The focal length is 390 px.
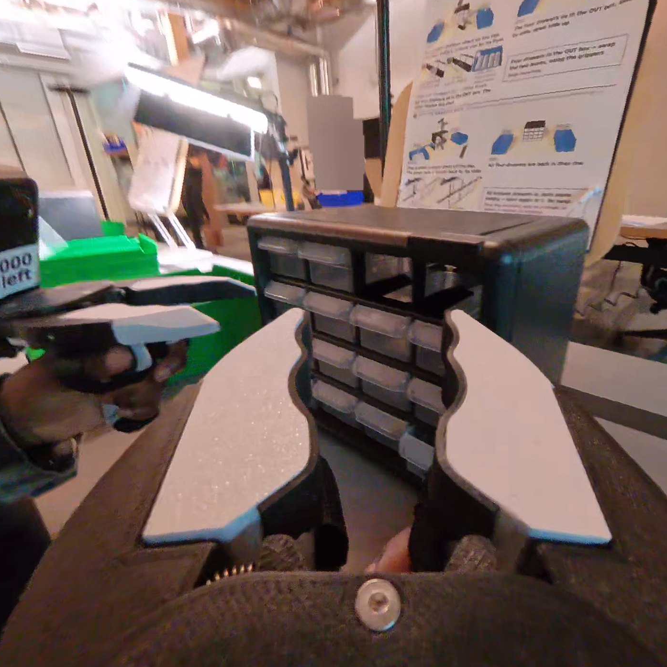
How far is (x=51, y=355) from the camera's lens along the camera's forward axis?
0.273 meters

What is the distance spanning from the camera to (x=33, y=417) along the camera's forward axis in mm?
285

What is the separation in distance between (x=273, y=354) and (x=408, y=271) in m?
0.273

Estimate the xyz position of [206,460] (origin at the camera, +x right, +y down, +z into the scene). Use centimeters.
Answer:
(-2.3, 2.4, 7.7)

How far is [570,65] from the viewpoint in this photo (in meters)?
0.397

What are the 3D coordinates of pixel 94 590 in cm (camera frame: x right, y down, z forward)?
(-3.3, 3.6, 5.8)

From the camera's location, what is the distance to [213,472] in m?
0.074

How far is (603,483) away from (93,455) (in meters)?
0.460

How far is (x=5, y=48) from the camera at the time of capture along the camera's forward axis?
17.327 ft

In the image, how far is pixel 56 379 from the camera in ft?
0.900

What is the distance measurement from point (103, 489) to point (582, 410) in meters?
0.097

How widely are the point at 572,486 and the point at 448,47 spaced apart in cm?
61.3

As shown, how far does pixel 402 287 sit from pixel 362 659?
315 millimetres

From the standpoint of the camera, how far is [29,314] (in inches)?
10.21

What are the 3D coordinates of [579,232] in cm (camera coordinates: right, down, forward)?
(19.1, -7.8, 27.7)

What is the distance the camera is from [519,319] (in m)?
0.228

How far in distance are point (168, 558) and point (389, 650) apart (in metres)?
0.036

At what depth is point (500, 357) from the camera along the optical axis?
0.098 meters
